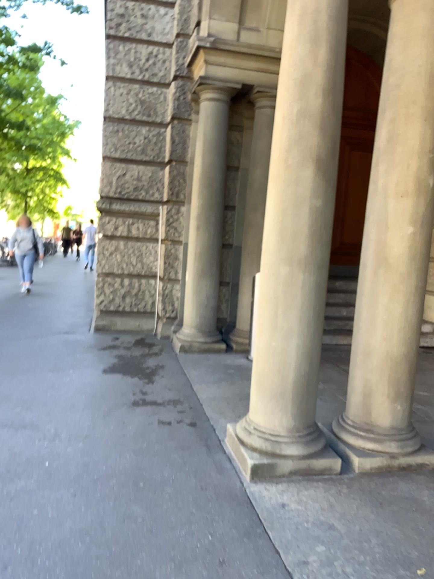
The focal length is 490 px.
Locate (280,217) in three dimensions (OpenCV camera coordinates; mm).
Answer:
(363, -411, 2836)

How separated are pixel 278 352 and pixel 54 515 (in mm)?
1458

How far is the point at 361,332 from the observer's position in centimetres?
316

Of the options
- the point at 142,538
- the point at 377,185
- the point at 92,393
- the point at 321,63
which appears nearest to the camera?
the point at 142,538

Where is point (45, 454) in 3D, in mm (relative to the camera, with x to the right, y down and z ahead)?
(-1065, 1028, 3008)

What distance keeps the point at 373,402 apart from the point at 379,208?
1.23 metres

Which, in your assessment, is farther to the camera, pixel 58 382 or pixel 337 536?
pixel 58 382

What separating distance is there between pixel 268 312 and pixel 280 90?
4.21 feet

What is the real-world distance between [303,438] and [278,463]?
0.72ft

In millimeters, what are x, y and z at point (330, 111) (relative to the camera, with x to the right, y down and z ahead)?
(639, -1008, 2779)

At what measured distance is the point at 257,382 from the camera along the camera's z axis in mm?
3025

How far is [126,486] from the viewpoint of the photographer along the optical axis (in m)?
2.69

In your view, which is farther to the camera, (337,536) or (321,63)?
(321,63)

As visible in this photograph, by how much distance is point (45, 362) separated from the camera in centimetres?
498

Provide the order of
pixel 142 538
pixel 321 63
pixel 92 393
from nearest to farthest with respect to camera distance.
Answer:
pixel 142 538 < pixel 321 63 < pixel 92 393

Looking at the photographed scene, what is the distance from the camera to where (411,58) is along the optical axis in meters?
2.90

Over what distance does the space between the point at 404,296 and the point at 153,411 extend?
2.06 metres

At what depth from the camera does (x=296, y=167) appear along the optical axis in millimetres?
2793

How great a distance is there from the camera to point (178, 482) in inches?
109

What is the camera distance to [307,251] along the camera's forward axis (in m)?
2.85

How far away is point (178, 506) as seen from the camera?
2525 millimetres

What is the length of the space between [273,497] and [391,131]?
2.23m

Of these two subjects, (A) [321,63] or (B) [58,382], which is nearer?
(A) [321,63]
